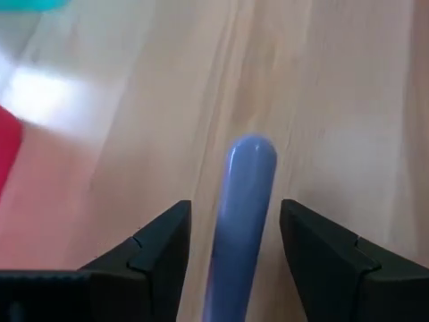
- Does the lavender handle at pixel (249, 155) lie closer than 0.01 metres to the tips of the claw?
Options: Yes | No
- No
